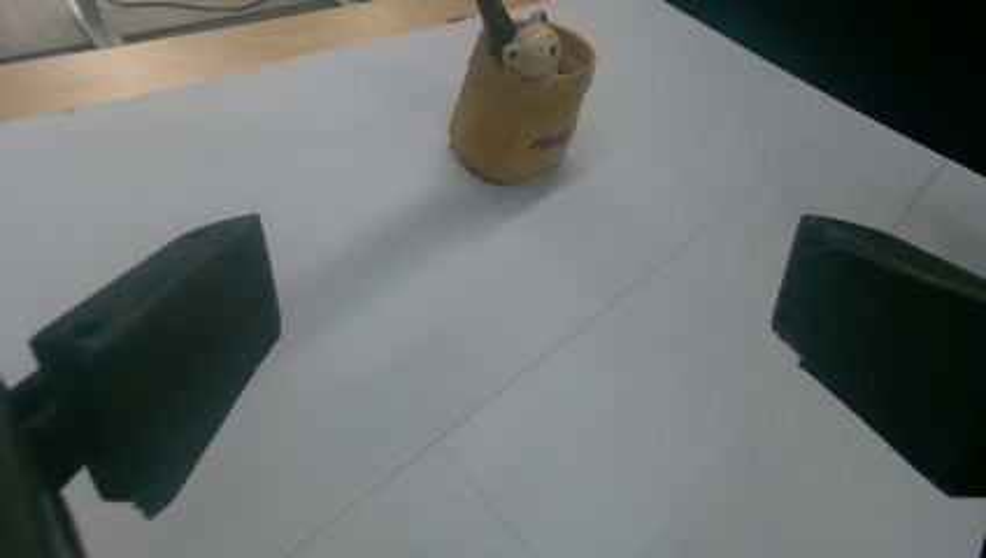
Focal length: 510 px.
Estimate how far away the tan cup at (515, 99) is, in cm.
32.0
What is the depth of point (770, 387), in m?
0.275
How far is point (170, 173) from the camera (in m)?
0.289
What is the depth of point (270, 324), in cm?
8.5
